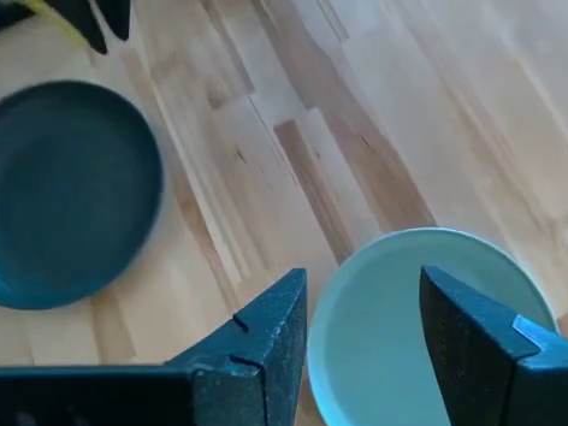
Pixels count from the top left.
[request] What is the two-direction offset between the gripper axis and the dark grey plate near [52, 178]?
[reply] Left 261 millimetres and down 34 millimetres
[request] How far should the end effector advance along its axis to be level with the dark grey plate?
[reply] 243 millimetres
